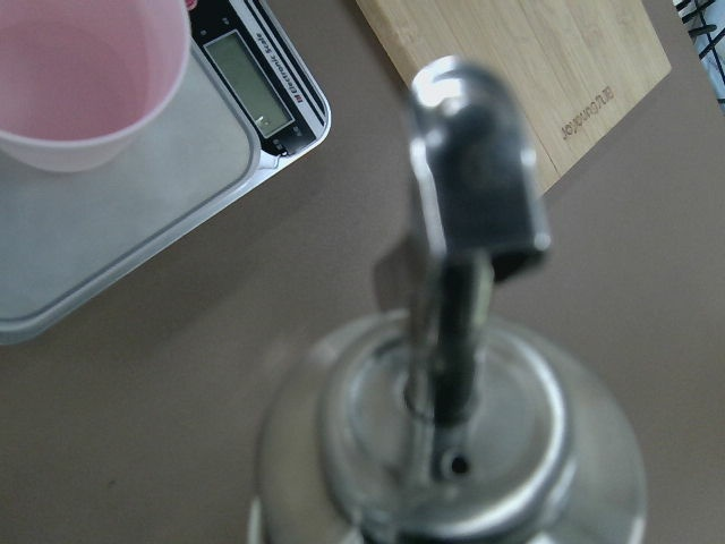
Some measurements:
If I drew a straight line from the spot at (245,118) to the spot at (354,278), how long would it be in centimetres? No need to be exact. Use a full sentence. The spot at (245,118) and the spot at (354,278) are 12 cm apart.
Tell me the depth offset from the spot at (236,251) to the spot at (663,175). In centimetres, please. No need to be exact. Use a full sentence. With the spot at (236,251) set to zero depth, the spot at (663,175) sits at 18 cm.
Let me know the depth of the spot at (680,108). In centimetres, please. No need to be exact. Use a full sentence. In camera coordinates, the spot at (680,108) has a depth of 48 cm.
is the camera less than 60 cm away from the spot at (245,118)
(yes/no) yes
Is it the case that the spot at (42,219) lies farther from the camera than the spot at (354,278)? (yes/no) no
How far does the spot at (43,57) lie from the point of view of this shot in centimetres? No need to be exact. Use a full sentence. The picture puts the spot at (43,57) at a depth of 20 cm.
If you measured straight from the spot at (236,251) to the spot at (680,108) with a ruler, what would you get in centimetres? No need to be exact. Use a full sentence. The 3D distance between the spot at (236,251) and the spot at (680,108) comes to 43 cm.
